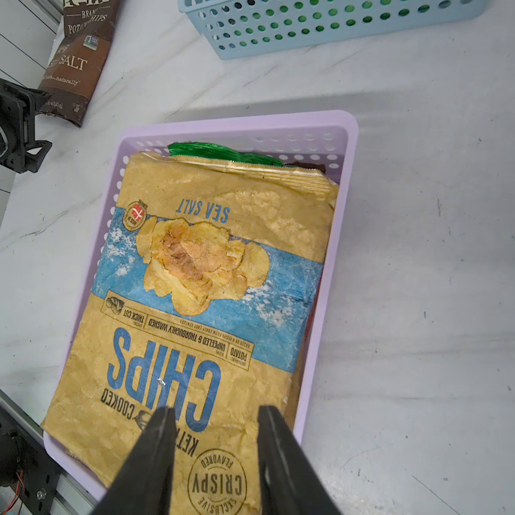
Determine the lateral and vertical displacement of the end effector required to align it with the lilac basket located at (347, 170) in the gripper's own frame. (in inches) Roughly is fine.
right 4 in; up 2 in
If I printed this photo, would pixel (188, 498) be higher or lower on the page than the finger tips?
lower
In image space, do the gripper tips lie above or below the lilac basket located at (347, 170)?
below
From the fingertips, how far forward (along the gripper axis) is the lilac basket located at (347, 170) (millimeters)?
150 mm
